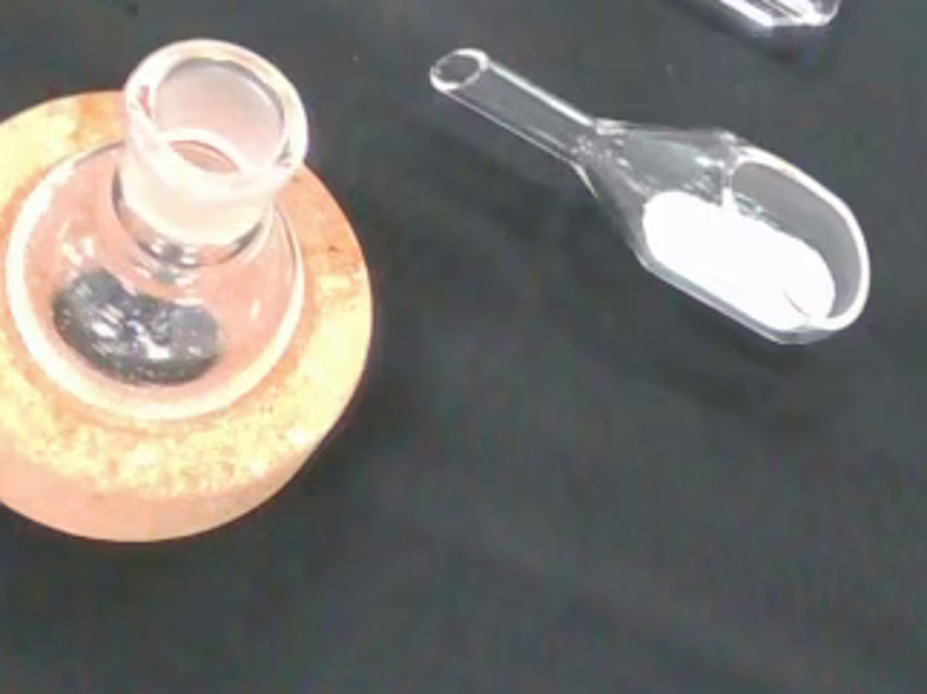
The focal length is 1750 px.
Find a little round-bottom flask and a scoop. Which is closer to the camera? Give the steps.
Little round-bottom flask: at (142, 305), depth ≈ 30.0 cm
Scoop: at (747, 233), depth ≈ 38.8 cm
Compare the depths: 30.0 < 38.8
Closer to the camera: little round-bottom flask
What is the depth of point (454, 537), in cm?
35.0
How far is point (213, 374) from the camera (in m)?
0.310
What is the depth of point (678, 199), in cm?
38.2
